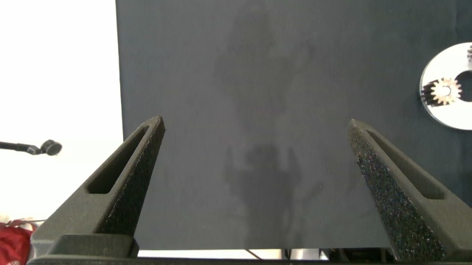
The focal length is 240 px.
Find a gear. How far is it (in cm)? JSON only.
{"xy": [446, 91], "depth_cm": 36.5}
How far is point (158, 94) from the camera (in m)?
0.452
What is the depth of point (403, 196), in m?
0.081
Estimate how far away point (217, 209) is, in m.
0.437
